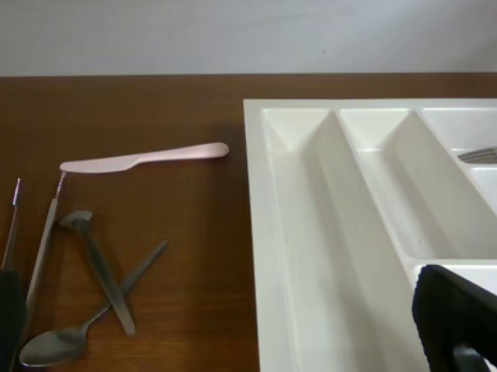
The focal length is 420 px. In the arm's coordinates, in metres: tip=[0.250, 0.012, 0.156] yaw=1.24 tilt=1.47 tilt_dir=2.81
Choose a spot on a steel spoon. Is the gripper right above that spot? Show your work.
Steel spoon: pixel (57, 345)
Spot straight below the gripper: below the image
Offset right in the image ≈ -0.105 m
Offset up in the image ≈ 0.090 m
Image right, in the arm's axes = (cos(yaw), sin(yaw)) = (cos(1.24), sin(1.24)) = (0.325, 0.946)
Image up, in the arm's axes = (-sin(yaw), cos(yaw)) = (-0.946, 0.325)
Move = offset right × image right + offset up × image up = -0.105 × (0.325, 0.946) + 0.090 × (-0.946, 0.325) = (-0.119, -0.070) m
Target = tip + move = (0.250, 0.012) + (-0.119, -0.070) = (0.131, -0.058) m
Distance to move = √((-0.119)² + (-0.070)²) = 0.138 m
Lined up (within 0.02 m)? 0.138 ≥ 0.02, so no
